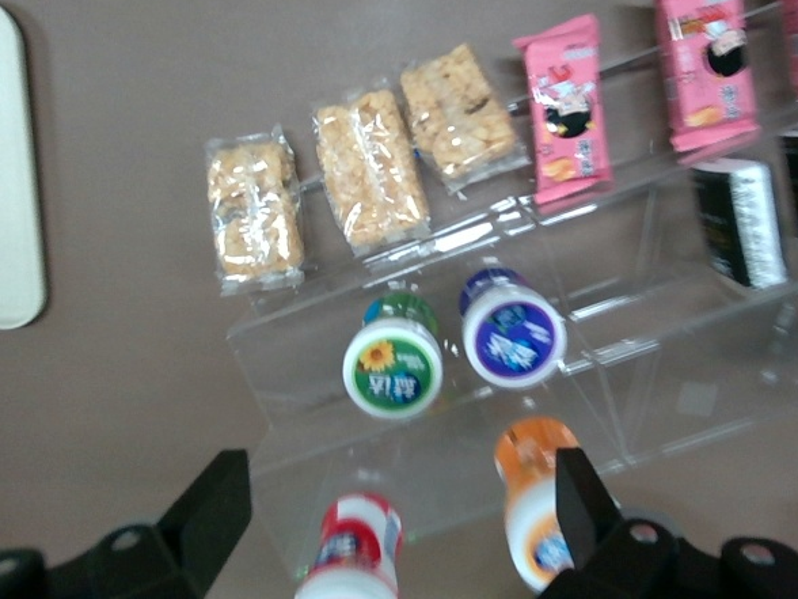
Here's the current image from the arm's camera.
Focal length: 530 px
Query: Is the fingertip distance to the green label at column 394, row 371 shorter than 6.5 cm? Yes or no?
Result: no
